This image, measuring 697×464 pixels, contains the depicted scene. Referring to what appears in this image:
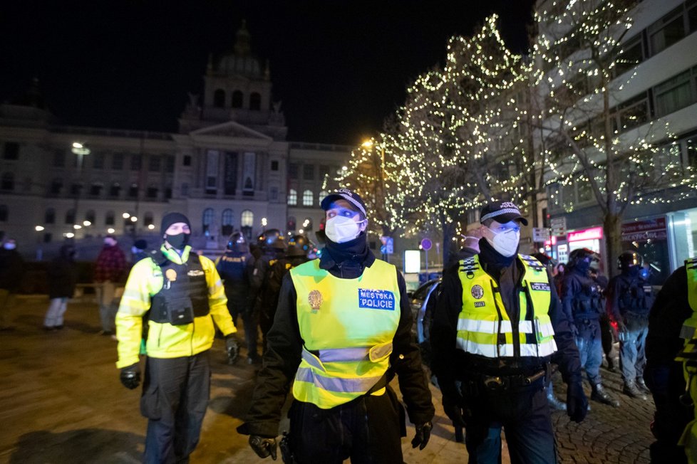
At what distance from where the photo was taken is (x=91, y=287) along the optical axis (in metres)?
18.6

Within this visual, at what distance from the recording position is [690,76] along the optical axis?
13648mm

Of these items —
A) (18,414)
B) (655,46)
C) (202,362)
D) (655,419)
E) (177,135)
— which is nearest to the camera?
(655,419)

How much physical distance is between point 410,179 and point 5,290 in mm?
16125

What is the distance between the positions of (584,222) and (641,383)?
47.7ft

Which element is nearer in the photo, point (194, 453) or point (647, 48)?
point (194, 453)

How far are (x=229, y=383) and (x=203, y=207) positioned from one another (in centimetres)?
5464

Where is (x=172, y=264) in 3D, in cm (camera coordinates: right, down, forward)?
(-146, 27, 312)

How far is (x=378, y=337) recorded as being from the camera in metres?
2.03

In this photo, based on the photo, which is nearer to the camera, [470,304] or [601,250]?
[470,304]

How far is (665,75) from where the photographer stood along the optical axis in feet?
47.8

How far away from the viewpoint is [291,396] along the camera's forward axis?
5168 mm

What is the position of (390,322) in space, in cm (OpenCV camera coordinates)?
(23, 50, 208)

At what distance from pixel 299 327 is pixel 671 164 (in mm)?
17115

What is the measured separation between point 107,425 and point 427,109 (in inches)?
632

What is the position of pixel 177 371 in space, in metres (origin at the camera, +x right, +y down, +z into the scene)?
(-1.34, 1.09, 2.96)

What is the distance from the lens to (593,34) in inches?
457

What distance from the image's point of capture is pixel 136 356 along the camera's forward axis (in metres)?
2.91

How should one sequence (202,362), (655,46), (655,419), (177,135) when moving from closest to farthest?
(655,419) < (202,362) < (655,46) < (177,135)

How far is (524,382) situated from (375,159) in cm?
2144

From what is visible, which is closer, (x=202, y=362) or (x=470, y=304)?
(x=470, y=304)

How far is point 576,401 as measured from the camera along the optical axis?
2457mm

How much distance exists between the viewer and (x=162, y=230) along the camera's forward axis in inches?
129
